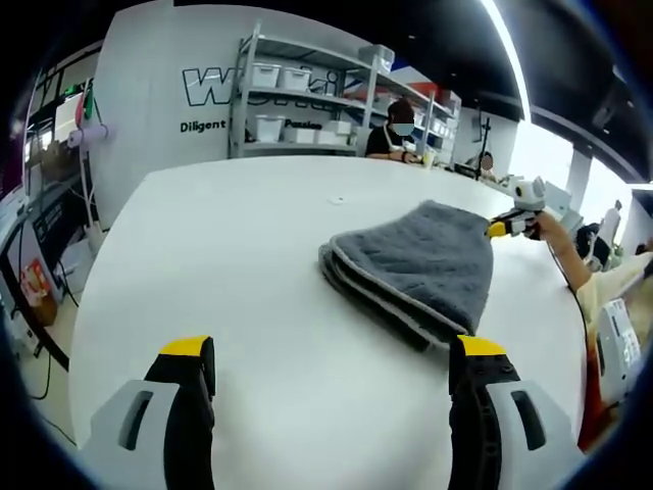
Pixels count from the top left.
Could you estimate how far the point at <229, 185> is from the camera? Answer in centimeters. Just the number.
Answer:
48.7
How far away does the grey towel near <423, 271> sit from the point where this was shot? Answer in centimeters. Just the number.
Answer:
23.2
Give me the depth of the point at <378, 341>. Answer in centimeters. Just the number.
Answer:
17.0
